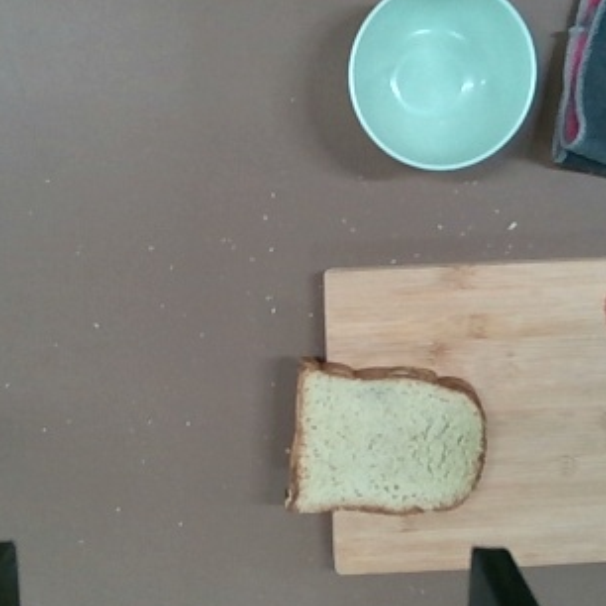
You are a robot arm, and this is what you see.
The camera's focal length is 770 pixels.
Determine whether the slice at <391, 440> is narrower than 30 cm.
yep
What distance is the slice at <391, 440> from the camera at?
55.6 cm
I want to know how far the cutting board at <523, 331> is from the camera.
56.1 cm
